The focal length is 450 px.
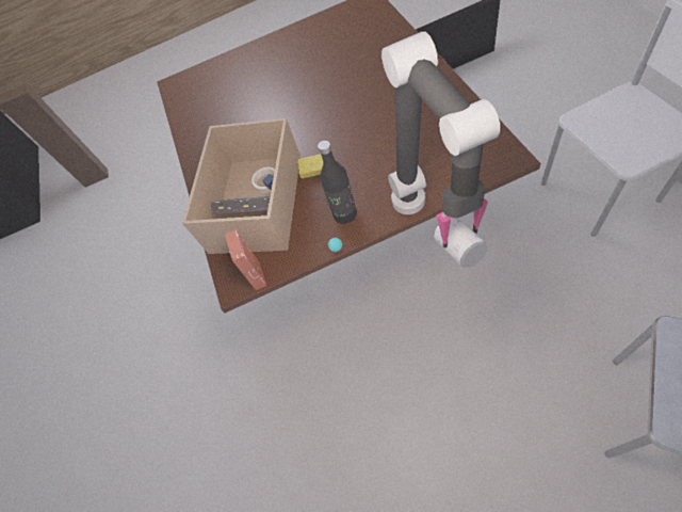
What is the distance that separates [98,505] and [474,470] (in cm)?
165.3

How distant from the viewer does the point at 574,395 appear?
6.109ft

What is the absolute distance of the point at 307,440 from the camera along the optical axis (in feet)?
6.467

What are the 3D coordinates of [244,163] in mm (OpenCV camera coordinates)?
(-339, -324, 1570)

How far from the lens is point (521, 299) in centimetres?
210.9

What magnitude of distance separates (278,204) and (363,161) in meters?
0.355

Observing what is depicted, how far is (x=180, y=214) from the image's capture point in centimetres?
278.3

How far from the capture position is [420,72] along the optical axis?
831 millimetres

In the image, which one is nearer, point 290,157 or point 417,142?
point 417,142

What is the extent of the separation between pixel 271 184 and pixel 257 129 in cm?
18.3

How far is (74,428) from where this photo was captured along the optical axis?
2.204 meters

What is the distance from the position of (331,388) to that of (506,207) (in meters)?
1.306

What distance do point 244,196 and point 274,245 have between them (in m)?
0.259

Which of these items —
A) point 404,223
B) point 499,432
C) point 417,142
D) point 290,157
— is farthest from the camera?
point 499,432

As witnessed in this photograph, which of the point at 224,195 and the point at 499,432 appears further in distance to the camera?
the point at 499,432

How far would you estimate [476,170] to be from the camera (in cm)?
87.2

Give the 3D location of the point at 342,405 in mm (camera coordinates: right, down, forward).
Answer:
(7, 676, 2017)

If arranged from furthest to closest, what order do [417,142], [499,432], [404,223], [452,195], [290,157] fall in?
[499,432] → [290,157] → [404,223] → [417,142] → [452,195]

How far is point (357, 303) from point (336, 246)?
100.7 cm

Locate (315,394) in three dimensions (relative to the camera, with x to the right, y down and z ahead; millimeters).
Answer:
(-116, 638, 2066)

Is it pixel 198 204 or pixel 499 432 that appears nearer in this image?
pixel 198 204

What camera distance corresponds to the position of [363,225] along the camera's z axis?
4.424ft

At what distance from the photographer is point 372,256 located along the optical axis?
2.377m
